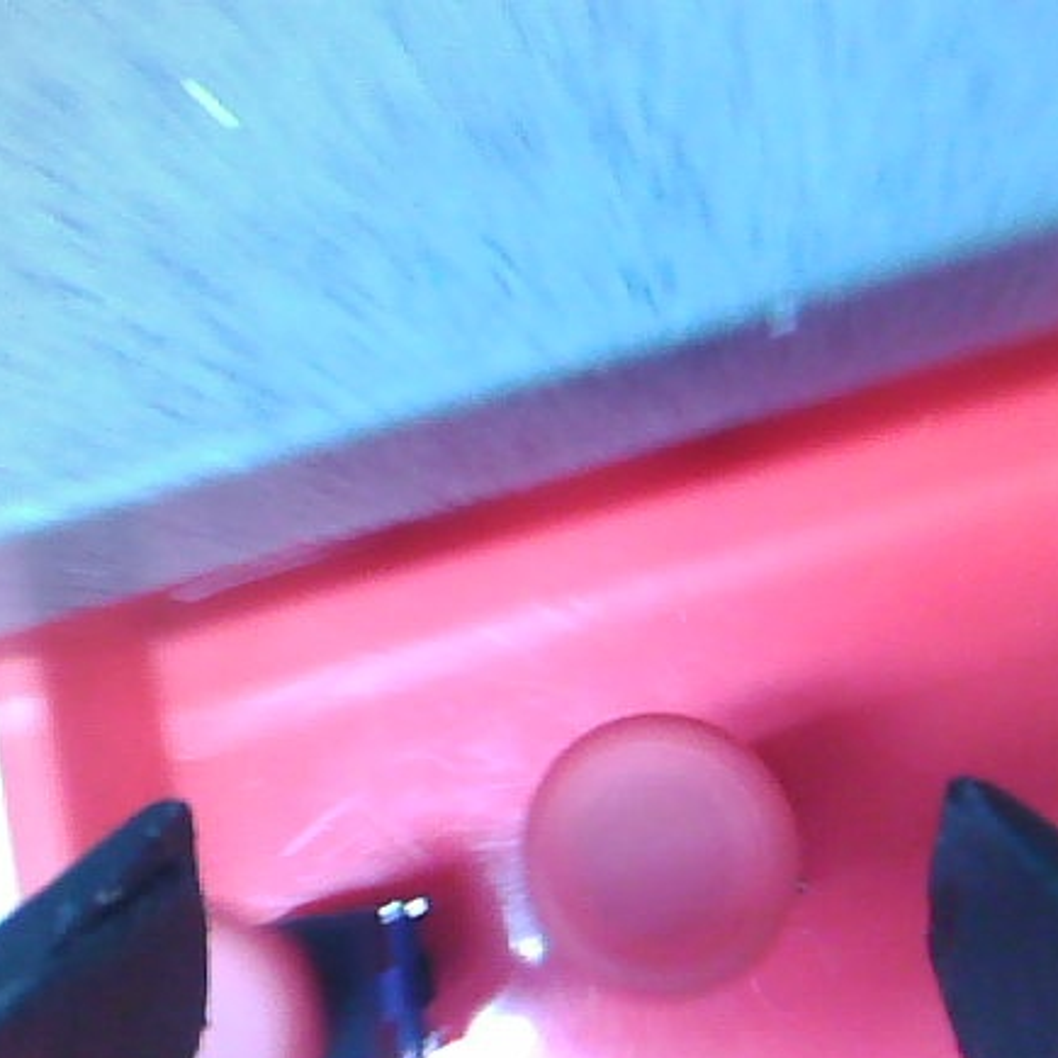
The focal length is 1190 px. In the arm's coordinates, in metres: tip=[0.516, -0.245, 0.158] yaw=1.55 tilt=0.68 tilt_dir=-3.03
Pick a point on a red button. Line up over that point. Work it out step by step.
Red button: pixel (662, 847)
Spot straight below the gripper: (630, 901)
Gap right in the picture ≈ 0.005 m
Gap up in the picture ≈ 0.007 m
Picture right, in the arm's axes = (cos(yaw), sin(yaw)) = (cos(1.55), sin(1.55)) = (0.021, 1.000)
Picture up, in the arm's axes = (-sin(yaw), cos(yaw)) = (-1.000, 0.021)
Move = gap right × picture right + gap up × picture up = 0.005 × (0.021, 1.000) + 0.007 × (-1.000, 0.021) = (-0.007, 0.005) m
Target = tip + move = (0.516, -0.245) + (-0.007, 0.005) = (0.509, -0.240) m
Length of the move = √((-0.007)² + 0.005²) = 0.009 m
Lined up before moving (within 0.02 m)? 0.009 < 0.02, so yes
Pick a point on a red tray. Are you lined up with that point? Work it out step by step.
Red tray: pixel (1010, 584)
Spot straight below the gripper: (630, 901)
Gap right in the picture ≈ 0.073 m
Gap up in the picture ≈ 0.062 m
Picture right, in the arm's axes = (cos(yaw), sin(yaw)) = (cos(1.55), sin(1.55)) = (0.021, 1.000)
Picture up, in the arm's axes = (-sin(yaw), cos(yaw)) = (-1.000, 0.021)
Move = gap right × picture right + gap up × picture up = 0.073 × (0.021, 1.000) + 0.062 × (-1.000, 0.021) = (-0.060, 0.074) m
Target = tip + move = (0.516, -0.245) + (-0.060, 0.074) = (0.456, -0.171) m
Length of the move = √((-0.060)² + 0.074²) = 0.095 m
Lined up (within 0.02 m)? 0.095 ≥ 0.02, so no
